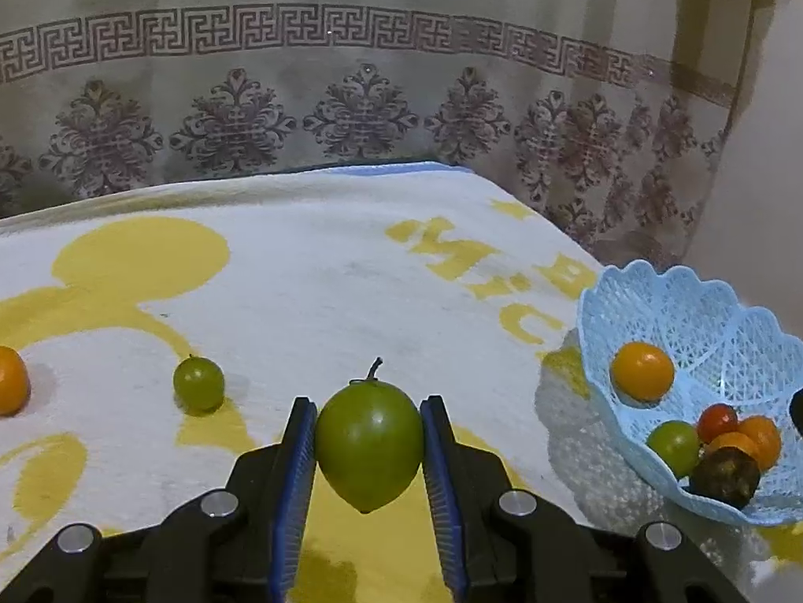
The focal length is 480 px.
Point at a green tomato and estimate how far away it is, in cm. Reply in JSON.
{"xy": [371, 444], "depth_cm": 11.0}
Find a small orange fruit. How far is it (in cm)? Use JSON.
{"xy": [3, 388], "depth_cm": 21.7}
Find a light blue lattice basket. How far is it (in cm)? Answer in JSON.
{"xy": [729, 352], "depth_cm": 29.3}
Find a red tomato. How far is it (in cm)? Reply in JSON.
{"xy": [716, 420], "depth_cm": 23.4}
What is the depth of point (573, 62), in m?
0.511
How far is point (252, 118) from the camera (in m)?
0.510
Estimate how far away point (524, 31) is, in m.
0.545
